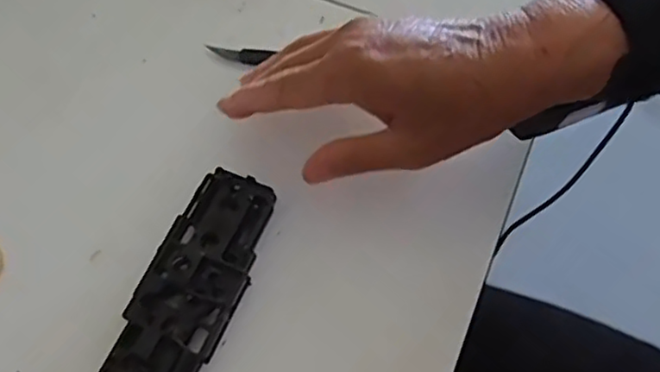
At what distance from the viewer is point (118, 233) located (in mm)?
395

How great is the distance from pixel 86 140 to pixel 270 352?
0.565 ft

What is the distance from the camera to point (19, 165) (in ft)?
1.237

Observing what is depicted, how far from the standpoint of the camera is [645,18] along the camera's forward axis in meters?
0.284

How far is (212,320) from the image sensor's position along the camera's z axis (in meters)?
0.321

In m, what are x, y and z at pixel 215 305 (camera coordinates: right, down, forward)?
(-0.056, 0.058, 0.318)

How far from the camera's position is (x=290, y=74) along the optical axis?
306 mm

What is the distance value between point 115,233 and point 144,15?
5.50 inches

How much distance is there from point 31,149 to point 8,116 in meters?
0.025

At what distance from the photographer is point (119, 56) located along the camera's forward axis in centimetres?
41.6

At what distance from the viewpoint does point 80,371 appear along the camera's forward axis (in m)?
0.329

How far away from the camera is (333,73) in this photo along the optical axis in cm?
28.8

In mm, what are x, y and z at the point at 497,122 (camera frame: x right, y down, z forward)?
(76, -29, 301)

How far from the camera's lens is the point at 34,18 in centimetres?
41.1

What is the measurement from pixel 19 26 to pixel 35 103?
5.4cm

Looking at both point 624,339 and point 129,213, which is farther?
point 624,339

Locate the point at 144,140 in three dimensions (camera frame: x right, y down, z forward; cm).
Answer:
(-11.9, -2.9, 41.8)

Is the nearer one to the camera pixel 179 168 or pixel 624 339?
pixel 179 168

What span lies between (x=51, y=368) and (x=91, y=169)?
12.7cm

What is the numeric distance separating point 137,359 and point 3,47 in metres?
0.226
